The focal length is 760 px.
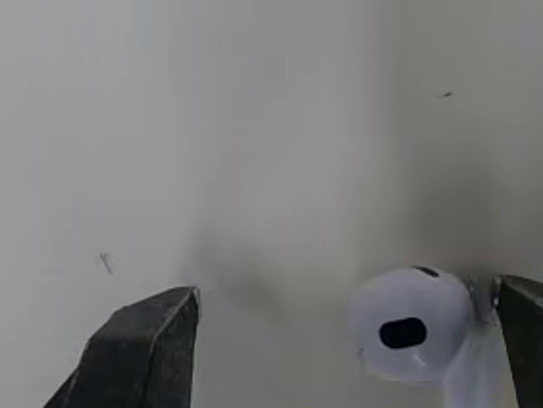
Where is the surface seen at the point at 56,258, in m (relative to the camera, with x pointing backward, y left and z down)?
(-0.110, 0.031, 0.008)

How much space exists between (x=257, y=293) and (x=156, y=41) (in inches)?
1.44

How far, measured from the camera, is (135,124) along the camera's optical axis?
3.98 inches

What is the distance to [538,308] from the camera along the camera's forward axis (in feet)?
0.287

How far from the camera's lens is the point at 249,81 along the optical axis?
97mm

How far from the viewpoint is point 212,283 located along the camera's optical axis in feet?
0.349

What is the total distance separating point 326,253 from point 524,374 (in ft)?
0.098

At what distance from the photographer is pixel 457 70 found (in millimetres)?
92

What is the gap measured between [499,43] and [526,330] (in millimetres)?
35

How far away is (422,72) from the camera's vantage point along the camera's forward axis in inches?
3.67

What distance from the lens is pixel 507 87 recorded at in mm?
92

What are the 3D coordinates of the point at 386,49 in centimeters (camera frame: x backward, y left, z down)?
(-9.3, -1.4, -1.9)

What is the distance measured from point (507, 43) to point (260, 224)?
3.9 cm

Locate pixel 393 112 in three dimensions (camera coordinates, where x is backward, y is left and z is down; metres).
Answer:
(-0.095, -0.015, -0.011)

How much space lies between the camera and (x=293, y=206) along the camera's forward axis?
101 millimetres

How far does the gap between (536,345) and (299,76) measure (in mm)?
44

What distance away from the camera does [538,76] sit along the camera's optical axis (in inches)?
3.59
